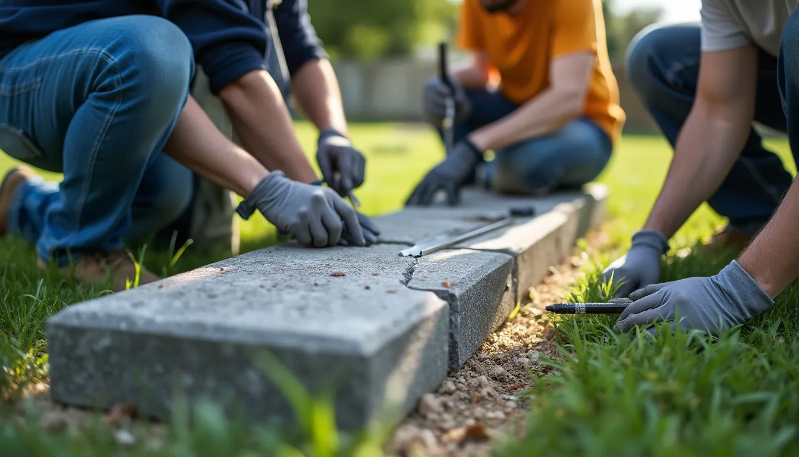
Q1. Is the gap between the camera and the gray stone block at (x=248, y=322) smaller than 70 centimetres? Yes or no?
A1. No.

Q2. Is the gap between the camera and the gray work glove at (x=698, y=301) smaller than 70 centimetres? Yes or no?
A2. No.

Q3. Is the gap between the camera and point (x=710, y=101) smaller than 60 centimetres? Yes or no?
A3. No.

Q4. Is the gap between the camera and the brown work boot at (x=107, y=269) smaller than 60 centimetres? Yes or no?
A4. No.

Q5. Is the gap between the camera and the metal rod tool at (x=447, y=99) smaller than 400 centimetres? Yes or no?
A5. Yes.

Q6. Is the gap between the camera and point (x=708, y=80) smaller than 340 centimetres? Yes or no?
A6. Yes.

